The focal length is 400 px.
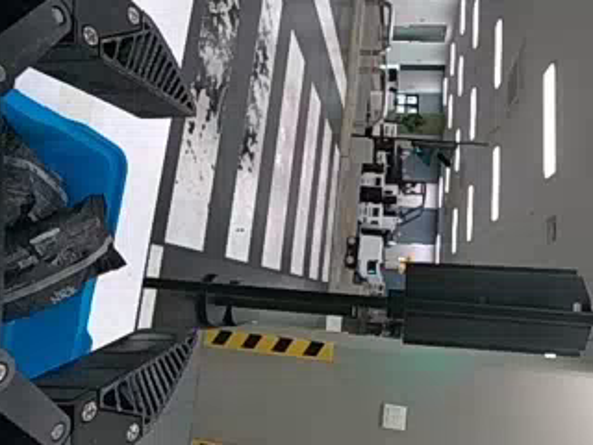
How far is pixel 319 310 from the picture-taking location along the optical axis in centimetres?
241.4

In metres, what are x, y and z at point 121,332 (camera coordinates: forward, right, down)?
(0.607, -0.249, 0.159)

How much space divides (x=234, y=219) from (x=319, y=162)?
2684 mm

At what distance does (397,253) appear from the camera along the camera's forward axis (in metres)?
9.648

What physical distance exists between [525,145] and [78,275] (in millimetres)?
5822

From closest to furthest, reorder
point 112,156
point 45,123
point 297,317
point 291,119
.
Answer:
point 45,123
point 112,156
point 291,119
point 297,317

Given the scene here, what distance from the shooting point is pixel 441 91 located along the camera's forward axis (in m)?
9.137

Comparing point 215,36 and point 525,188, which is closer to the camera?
point 215,36

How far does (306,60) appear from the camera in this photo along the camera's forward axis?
4.352 metres

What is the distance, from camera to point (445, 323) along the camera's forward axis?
157.2 centimetres

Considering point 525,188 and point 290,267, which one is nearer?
point 290,267

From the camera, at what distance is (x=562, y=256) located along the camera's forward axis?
3.657m

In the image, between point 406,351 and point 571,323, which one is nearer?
point 571,323

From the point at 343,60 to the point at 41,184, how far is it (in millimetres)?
6940

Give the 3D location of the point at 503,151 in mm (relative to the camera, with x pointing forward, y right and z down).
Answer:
(6227, 3373, -1168)

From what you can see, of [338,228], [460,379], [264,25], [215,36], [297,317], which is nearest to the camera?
[460,379]

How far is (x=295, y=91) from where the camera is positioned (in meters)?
4.062

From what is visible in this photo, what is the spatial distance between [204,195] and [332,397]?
4.501 feet

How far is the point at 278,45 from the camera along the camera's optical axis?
3470 mm

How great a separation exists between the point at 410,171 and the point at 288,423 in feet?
27.069

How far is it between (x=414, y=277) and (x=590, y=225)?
8.244 feet

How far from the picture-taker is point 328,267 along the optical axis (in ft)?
21.893

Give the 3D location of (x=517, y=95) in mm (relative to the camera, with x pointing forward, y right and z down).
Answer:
(5624, 3287, -1891)
